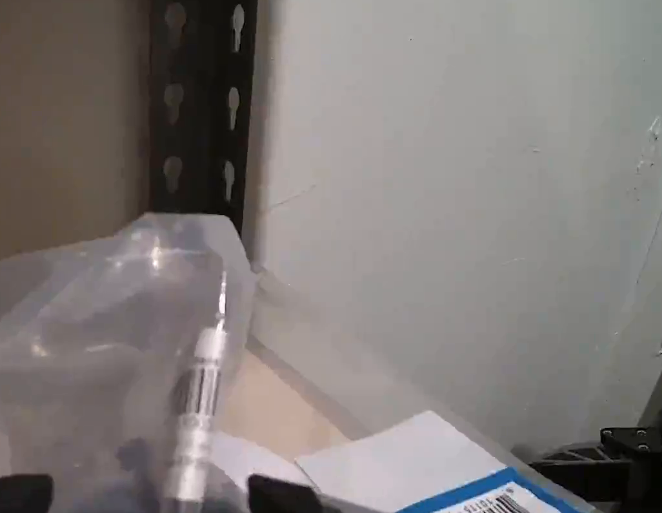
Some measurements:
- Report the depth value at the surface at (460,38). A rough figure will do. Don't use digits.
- four hundred sixty-five millimetres
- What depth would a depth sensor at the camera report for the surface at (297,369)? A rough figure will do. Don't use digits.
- two hundred thirty-seven millimetres
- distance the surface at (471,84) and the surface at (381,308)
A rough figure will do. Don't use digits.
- one hundred seventy-nine millimetres
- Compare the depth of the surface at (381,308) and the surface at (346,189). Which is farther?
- the surface at (381,308)
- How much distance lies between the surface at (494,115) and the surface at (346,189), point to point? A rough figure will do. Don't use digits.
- one hundred forty-nine millimetres
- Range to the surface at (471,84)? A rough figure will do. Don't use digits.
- four hundred ninety-two millimetres
